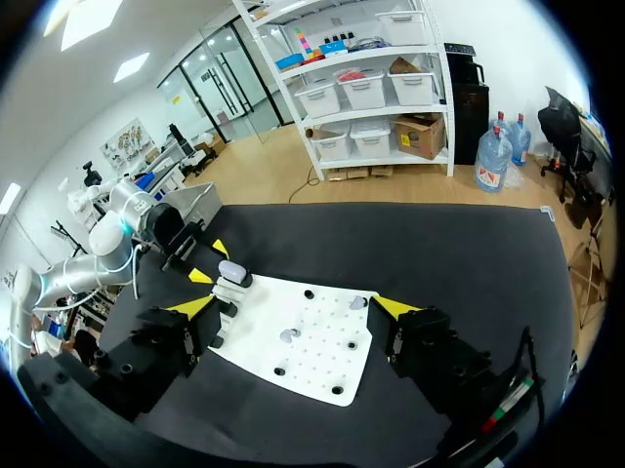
- What's the range from the camera to point column 188, row 97?
- 3.26 meters
- How much farther into the scene does point column 299, row 84 lie than point column 335, row 213?
- 1.67 meters
- What distance separates point column 209, row 159 from the camera?
- 3.51 meters
- Do you think point column 145, row 147 or point column 251, row 172 is closer to the camera?
- point column 251, row 172
- What distance separates point column 379, row 319 from the camera?
- 0.09 meters
- Point column 251, row 172 to point column 145, row 147, how far?
- 2.88 meters
